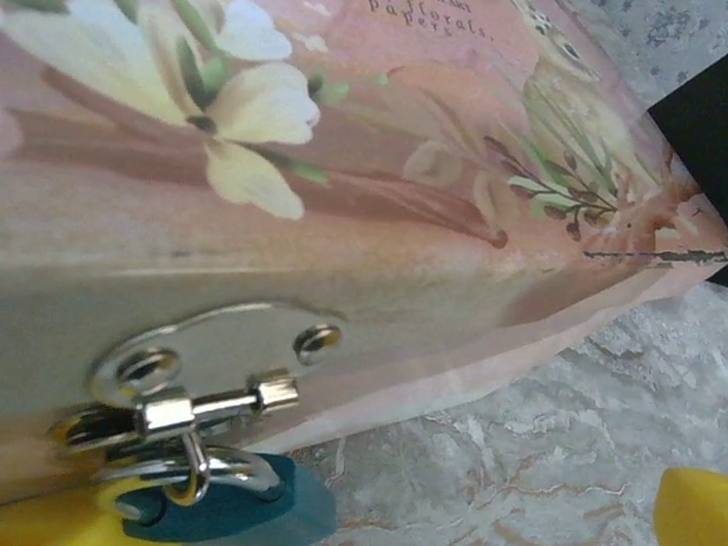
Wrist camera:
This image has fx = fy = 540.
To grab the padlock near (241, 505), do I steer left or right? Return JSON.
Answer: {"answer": "left"}
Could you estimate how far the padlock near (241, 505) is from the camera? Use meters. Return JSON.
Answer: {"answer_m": 0.073}
